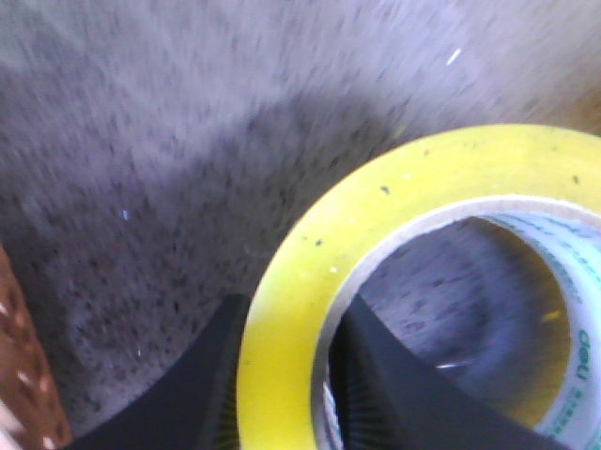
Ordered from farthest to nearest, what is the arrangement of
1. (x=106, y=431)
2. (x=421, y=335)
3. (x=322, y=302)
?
(x=421, y=335) > (x=322, y=302) > (x=106, y=431)

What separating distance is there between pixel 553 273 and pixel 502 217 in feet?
0.118

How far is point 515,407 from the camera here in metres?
0.136

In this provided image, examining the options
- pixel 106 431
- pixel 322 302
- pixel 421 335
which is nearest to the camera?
pixel 106 431

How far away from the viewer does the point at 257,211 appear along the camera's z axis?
160 millimetres

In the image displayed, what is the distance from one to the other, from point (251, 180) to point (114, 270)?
0.187ft

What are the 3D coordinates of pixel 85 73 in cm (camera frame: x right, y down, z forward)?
(-7.6, -4.6, 16.5)

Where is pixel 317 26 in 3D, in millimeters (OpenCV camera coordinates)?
(6, -62, 161)

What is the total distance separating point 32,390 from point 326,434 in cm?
10.1

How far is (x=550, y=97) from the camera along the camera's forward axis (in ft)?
0.512

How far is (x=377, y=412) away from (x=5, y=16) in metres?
0.184

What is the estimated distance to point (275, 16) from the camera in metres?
0.162

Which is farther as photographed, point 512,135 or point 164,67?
point 164,67

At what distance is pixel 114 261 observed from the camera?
0.161 metres

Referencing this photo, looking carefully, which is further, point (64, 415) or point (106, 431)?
point (64, 415)

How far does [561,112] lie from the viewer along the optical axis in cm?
15.6

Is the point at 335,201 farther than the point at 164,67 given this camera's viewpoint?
No

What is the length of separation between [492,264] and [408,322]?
0.033 meters

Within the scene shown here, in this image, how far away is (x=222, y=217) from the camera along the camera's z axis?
0.160 meters

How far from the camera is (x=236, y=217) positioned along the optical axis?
0.524 feet

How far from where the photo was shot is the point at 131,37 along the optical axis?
0.540ft

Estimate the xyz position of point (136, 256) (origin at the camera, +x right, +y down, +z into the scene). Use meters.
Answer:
(-0.057, 0.018, 0.161)

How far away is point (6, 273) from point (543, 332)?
17.0 centimetres
